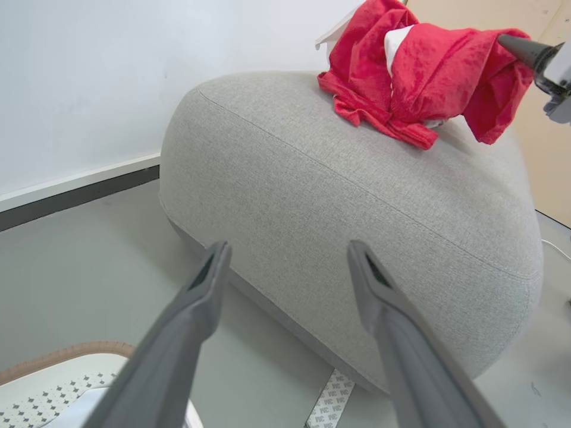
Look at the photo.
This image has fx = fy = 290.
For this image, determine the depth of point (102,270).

50.5 centimetres

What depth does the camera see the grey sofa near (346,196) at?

33.3 centimetres

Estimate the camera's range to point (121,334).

42.9 centimetres

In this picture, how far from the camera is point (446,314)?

30.0 centimetres

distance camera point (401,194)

32.7 centimetres

